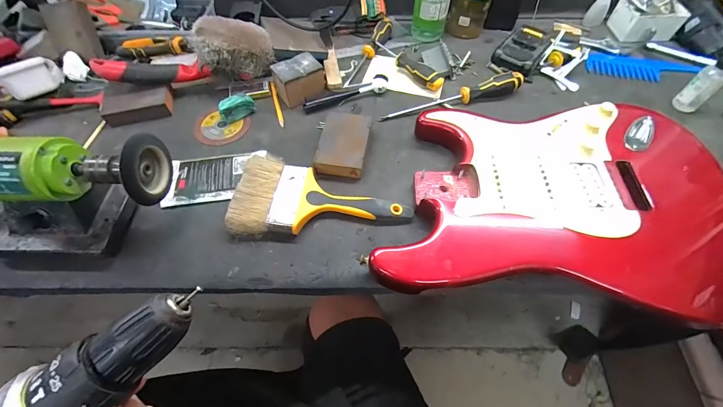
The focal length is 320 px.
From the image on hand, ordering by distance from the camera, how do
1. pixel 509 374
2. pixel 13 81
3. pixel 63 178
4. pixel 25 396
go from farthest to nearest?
pixel 509 374, pixel 13 81, pixel 63 178, pixel 25 396

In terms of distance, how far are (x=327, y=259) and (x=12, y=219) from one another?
38.4 cm

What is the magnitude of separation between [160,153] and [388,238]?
0.30m

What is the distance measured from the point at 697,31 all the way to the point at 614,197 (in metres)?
0.50

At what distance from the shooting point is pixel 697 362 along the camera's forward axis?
0.68m

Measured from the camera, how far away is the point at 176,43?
57.9 centimetres

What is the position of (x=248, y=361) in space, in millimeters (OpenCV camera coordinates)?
(-362, 505, 1025)

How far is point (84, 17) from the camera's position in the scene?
0.58 metres

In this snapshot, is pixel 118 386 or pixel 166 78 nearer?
pixel 118 386

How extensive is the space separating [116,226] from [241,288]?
18.7cm

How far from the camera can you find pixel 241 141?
51.2 cm

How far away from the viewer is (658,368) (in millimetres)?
874

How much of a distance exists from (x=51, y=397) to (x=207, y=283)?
0.702 feet

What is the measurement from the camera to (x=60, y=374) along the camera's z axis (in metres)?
0.18

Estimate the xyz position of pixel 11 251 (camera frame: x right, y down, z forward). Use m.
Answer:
(-0.436, 0.060, 0.399)

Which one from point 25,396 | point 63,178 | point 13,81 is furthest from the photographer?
point 13,81

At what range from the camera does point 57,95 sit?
1.775ft

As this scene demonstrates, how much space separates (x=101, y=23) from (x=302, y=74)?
420 millimetres

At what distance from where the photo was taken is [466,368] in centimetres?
102.7

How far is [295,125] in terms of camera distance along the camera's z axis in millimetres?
529

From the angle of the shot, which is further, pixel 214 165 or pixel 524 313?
pixel 524 313

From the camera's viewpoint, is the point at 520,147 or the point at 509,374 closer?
the point at 520,147

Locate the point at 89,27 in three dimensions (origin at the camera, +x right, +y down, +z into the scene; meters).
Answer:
(-0.496, -0.320, 0.584)
